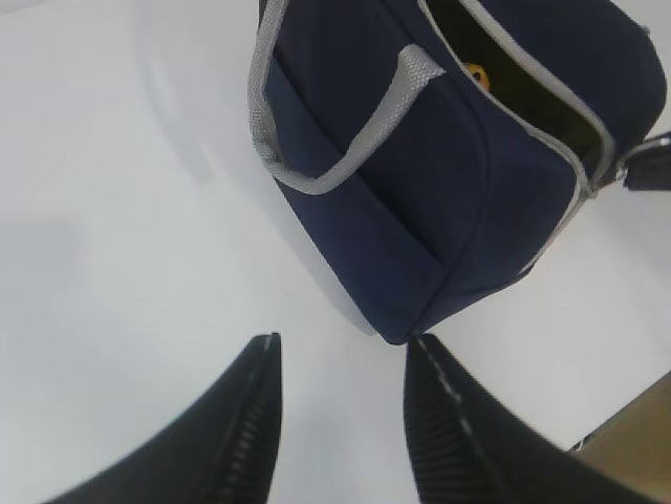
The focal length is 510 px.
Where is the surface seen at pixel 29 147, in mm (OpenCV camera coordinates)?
(-243, -69, 414)

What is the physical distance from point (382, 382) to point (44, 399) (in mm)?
224

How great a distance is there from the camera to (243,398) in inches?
3.42

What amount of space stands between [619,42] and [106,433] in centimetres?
37.2

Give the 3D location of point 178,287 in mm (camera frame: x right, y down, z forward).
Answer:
(-115, 38, 378)

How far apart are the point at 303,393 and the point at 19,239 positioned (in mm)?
236

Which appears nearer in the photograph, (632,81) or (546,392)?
(632,81)

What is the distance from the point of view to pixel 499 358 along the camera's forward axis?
37.9 cm

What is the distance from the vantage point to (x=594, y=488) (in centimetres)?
6.3

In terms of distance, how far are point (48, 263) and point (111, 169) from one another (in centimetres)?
8.6

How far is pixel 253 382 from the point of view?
0.09 meters

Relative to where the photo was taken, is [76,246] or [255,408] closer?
[255,408]

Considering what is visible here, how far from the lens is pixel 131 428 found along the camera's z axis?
0.34 meters

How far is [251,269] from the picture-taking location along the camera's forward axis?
0.39m

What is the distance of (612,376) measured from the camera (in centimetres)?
38.1

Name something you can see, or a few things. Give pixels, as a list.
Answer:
- bag (462,179)

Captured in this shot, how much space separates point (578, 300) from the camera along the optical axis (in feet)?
1.32

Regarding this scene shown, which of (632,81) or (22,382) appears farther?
(22,382)
